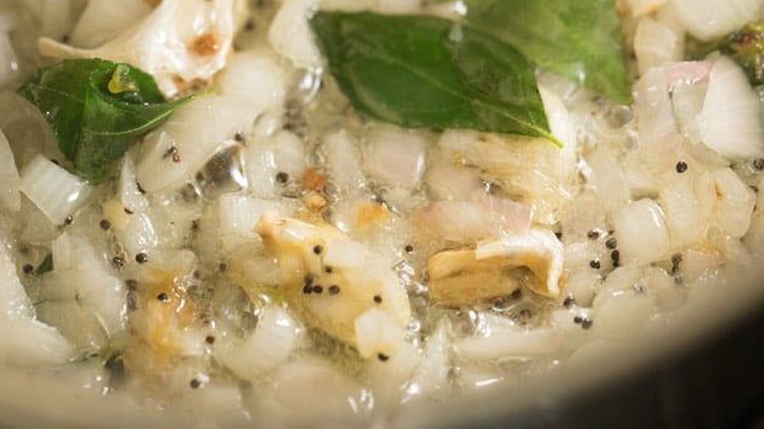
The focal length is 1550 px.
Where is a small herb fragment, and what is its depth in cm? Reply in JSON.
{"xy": [430, 73], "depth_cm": 25.6}
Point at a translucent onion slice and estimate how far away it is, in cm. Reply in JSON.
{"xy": [262, 344], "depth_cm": 23.2}
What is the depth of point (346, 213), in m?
0.248
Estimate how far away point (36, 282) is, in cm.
23.9
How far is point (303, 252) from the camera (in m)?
0.237
